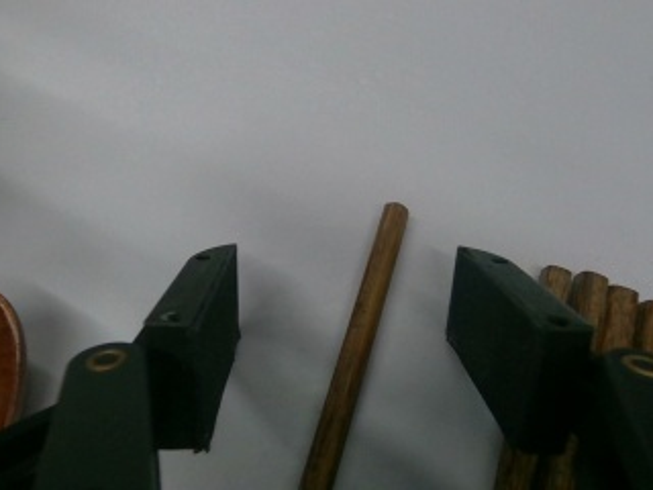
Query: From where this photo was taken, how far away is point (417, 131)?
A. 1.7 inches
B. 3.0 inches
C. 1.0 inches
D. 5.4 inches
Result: D.
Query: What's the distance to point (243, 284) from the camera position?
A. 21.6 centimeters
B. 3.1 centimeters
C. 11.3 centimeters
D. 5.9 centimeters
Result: C.
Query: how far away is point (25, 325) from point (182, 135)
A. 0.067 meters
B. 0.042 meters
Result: A.
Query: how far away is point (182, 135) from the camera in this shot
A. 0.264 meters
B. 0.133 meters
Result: B.
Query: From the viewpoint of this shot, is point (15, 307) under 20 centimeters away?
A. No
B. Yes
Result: B.
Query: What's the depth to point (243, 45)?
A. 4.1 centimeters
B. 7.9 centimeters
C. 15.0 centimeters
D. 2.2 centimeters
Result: C.
